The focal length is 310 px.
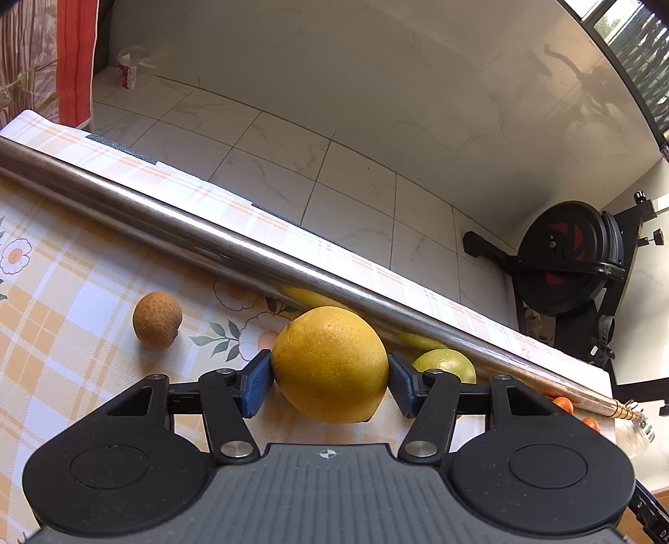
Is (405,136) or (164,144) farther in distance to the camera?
(405,136)

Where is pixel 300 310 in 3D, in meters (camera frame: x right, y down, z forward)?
(-0.017, 0.016, 0.187)

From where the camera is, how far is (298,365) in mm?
124

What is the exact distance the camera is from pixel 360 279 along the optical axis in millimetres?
233

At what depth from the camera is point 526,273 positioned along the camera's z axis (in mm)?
1062

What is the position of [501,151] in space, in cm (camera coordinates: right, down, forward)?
(66.4, -50.7, 99.6)

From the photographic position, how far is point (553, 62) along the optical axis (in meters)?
0.636

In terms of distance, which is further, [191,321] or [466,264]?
[466,264]

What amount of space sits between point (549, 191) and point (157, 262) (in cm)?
143.4

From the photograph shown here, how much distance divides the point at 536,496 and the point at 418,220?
1.155 metres

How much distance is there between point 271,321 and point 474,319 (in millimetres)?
200

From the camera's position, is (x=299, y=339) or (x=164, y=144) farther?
(x=164, y=144)

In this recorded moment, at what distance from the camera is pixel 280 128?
1.051 meters

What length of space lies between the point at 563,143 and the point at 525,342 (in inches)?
42.39

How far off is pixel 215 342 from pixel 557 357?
401 millimetres

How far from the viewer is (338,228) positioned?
3.076 feet

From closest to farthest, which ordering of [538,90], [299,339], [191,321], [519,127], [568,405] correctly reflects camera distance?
[299,339] → [191,321] → [568,405] → [538,90] → [519,127]

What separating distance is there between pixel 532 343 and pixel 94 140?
0.504 metres

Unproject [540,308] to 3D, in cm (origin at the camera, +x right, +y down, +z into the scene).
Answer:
(78.0, 9.2, 96.5)

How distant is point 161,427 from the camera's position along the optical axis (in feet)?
0.206

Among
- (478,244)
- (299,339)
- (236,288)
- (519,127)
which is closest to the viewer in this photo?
(299,339)

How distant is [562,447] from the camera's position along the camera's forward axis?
49 millimetres

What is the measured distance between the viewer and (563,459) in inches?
1.77
